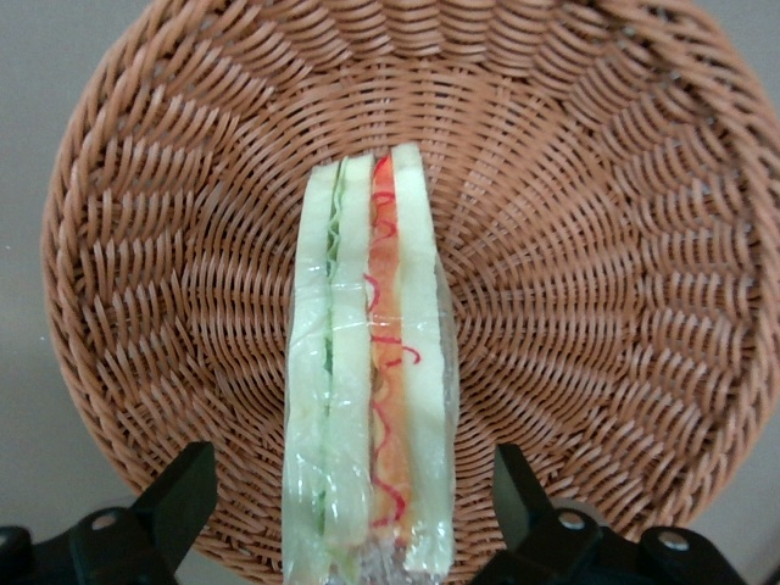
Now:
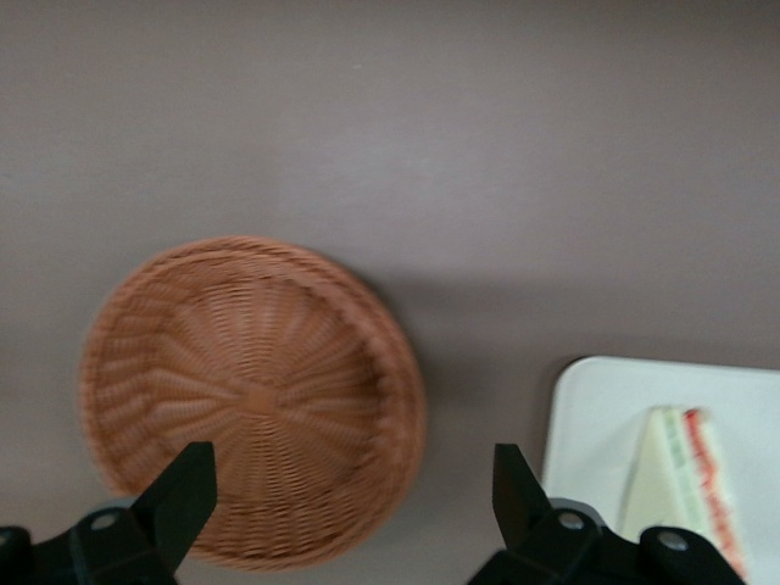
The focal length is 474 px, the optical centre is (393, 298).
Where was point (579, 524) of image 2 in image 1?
on the gripper
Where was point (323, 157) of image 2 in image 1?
out of view
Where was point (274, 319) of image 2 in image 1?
[494, 171]
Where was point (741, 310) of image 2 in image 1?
out of view
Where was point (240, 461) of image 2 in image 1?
hidden
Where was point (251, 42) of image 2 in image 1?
out of view
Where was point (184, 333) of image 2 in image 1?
[300, 135]
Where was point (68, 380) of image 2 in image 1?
[27, 153]
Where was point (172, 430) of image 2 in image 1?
[212, 313]
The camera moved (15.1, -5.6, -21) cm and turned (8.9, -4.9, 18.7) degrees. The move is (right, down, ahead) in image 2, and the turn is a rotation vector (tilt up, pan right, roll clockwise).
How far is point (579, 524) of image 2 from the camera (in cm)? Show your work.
In image 1: it moves with the camera, so can't triangulate
Estimated depth ≈ 10.1 cm
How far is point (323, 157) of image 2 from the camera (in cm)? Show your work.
In image 1: out of view, so can't triangulate
Estimated depth ≈ 40.7 cm
